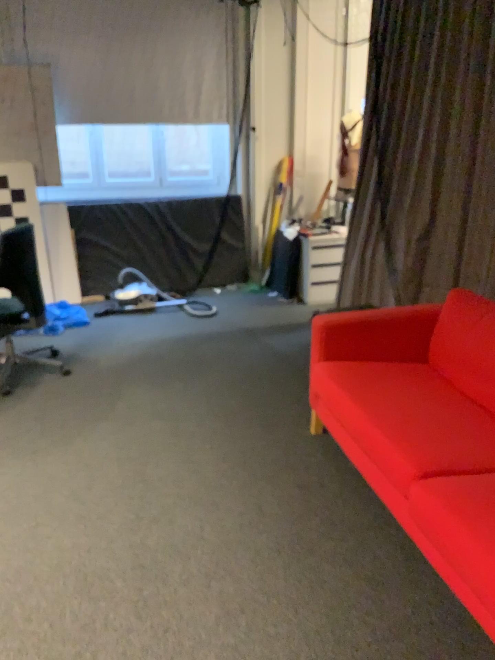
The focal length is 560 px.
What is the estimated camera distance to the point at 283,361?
378 centimetres

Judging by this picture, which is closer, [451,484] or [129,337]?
[451,484]

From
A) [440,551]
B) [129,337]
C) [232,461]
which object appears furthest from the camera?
[129,337]

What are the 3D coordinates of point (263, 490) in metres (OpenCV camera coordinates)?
(0.07, 0.73, 2.43)

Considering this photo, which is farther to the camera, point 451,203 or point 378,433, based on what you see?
point 451,203

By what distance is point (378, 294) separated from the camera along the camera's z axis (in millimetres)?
3807

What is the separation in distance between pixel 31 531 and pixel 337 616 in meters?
1.22

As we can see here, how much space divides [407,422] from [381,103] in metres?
2.44

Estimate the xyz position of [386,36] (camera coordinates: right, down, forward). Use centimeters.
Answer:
(92, -188, 365)

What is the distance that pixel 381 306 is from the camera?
12.3 feet

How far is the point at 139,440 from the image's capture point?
2.82 meters

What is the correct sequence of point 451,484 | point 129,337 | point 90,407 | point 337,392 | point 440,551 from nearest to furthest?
point 440,551
point 451,484
point 337,392
point 90,407
point 129,337

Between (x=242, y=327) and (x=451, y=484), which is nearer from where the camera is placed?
(x=451, y=484)

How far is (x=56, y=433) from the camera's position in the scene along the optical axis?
2.90 m

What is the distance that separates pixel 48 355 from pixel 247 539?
7.56 ft

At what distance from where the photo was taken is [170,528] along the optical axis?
2199mm

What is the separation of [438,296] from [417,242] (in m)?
0.36

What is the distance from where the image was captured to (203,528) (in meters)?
2.20

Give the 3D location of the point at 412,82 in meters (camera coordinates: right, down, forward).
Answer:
(1.02, -1.47, 3.42)

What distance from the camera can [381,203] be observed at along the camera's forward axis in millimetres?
3736

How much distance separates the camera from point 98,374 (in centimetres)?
360

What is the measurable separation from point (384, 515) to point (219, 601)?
30.2 inches

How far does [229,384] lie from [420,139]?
1.89 meters
